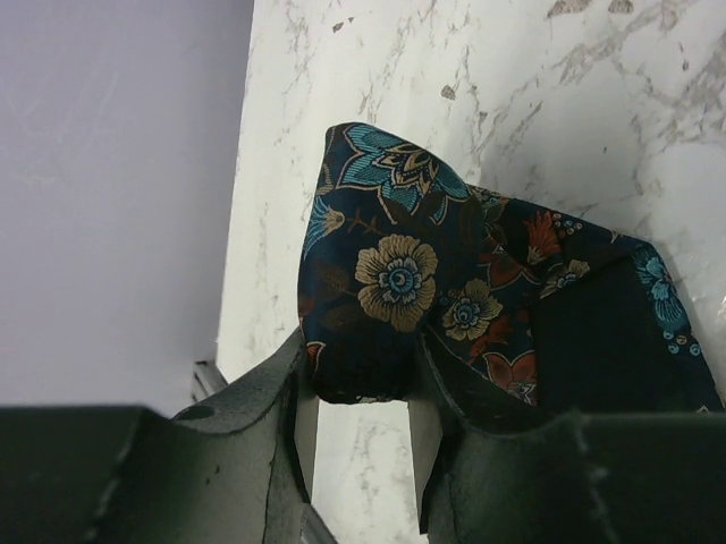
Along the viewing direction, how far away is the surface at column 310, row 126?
0.324 m
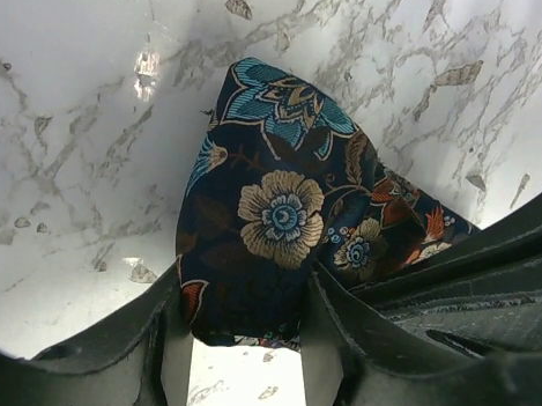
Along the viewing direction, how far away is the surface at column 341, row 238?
0.140 m
